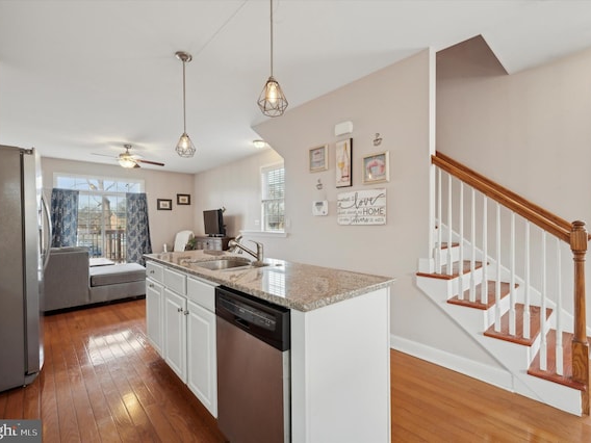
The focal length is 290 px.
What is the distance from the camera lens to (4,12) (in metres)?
1.94

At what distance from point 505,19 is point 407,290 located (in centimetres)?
215

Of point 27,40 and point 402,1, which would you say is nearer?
point 402,1

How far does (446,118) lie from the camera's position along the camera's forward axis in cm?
309

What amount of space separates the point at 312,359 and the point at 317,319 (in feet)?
0.47

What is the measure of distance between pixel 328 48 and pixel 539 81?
6.27ft

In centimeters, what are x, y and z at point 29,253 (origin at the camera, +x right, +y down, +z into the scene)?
(-190, 23, 211)

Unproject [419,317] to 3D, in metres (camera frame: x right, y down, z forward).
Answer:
(1.07, 0.82, 2.43)

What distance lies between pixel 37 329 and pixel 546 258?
4.20m

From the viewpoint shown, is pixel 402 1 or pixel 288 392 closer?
pixel 288 392

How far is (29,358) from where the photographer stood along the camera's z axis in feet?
7.05

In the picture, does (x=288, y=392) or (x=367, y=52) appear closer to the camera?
(x=288, y=392)

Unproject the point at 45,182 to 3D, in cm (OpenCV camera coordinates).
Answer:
(-511, -80, 601)

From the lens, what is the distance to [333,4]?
1882mm

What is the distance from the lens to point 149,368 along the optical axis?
2.35 meters

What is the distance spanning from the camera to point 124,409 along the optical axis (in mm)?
1840

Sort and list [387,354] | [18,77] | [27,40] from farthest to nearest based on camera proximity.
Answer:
[18,77]
[27,40]
[387,354]

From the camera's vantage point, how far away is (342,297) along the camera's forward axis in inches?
46.5

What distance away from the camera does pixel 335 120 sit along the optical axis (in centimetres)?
304

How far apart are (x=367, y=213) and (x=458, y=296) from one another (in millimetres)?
1030

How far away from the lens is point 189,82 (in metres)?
2.93

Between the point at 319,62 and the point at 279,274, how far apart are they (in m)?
1.99

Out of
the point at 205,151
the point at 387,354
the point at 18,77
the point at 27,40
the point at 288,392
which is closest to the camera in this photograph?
the point at 288,392
